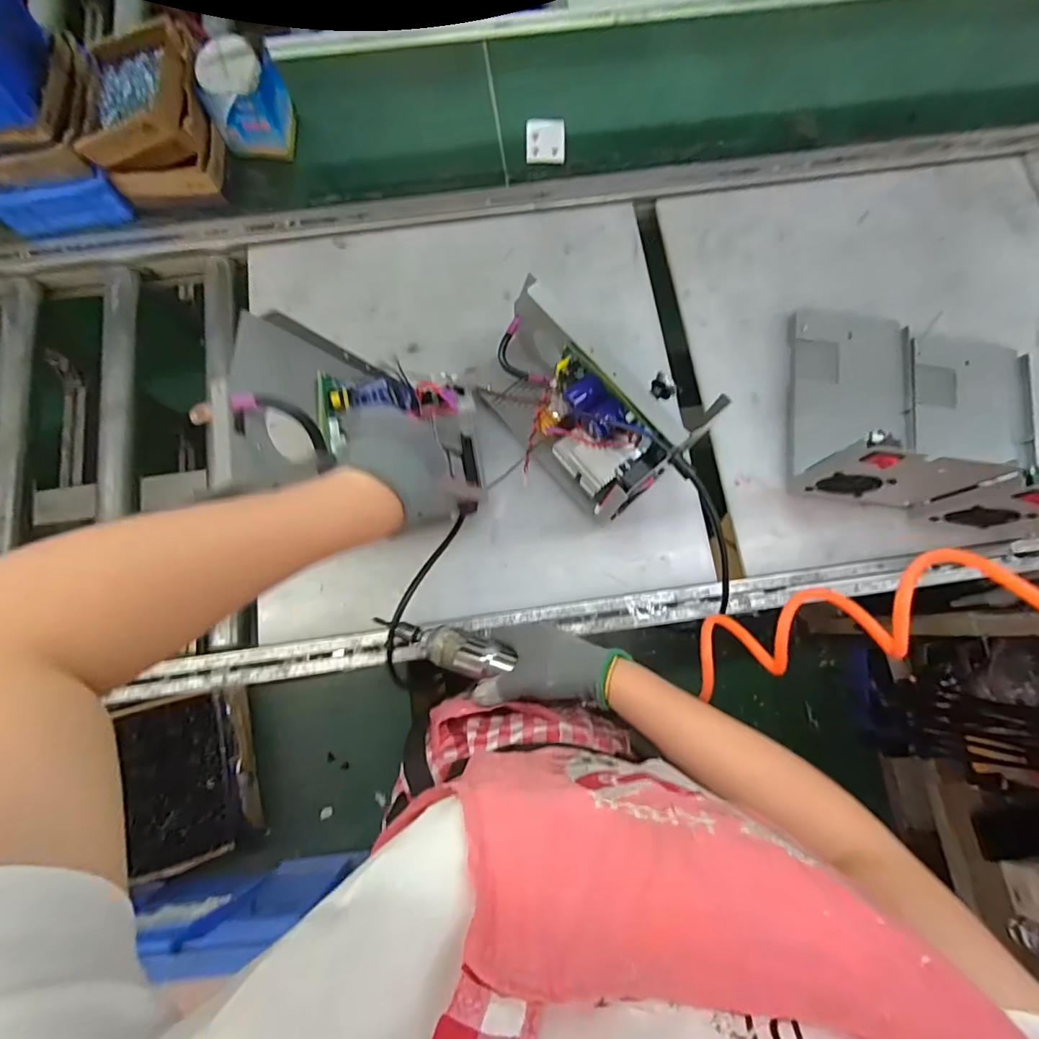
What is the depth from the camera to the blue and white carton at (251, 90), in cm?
75.3
